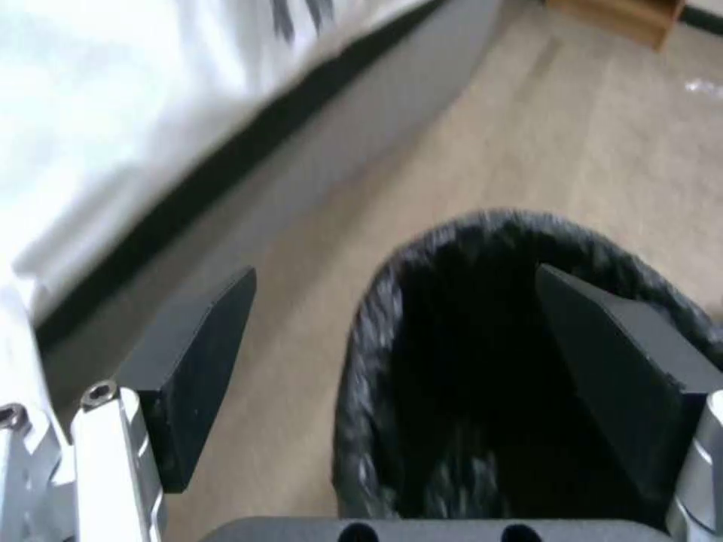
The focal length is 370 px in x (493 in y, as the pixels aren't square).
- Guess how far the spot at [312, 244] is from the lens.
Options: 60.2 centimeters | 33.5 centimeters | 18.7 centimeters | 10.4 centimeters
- 60.2 centimeters
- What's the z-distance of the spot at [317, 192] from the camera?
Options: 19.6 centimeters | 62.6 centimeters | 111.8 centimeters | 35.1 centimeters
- 62.6 centimeters
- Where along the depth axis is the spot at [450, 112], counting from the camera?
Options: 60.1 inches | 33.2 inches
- 33.2 inches
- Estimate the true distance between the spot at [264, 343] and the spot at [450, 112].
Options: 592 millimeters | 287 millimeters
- 592 millimeters
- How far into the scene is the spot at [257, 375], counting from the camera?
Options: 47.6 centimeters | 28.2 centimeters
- 47.6 centimeters
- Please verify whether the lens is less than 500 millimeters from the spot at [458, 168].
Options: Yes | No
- No
